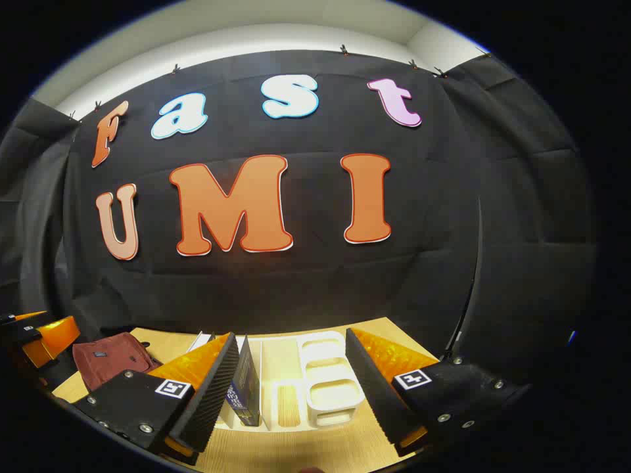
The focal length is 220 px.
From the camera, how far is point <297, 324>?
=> 68.8 centimetres
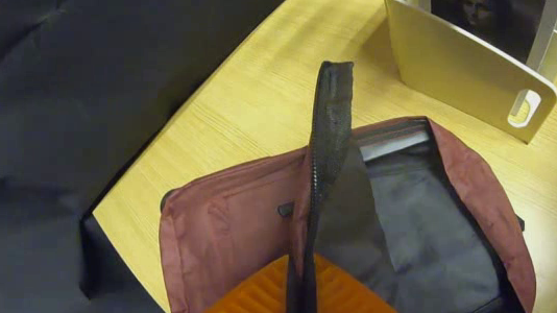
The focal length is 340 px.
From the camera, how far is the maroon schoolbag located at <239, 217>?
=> 34.5 centimetres
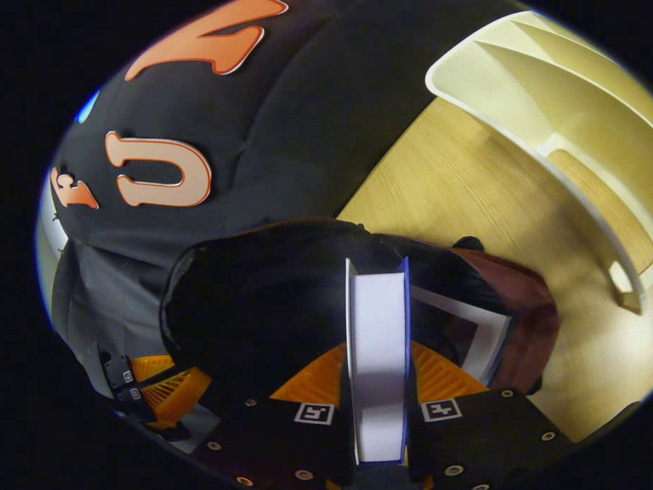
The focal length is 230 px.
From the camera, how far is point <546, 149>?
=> 14.6 centimetres
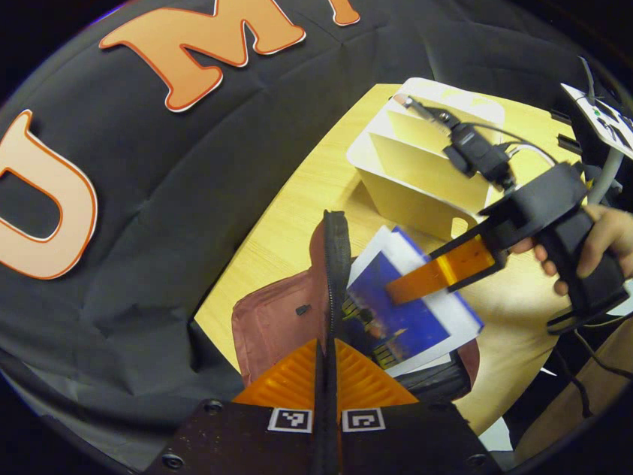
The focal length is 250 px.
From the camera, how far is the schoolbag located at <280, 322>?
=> 38.1 centimetres
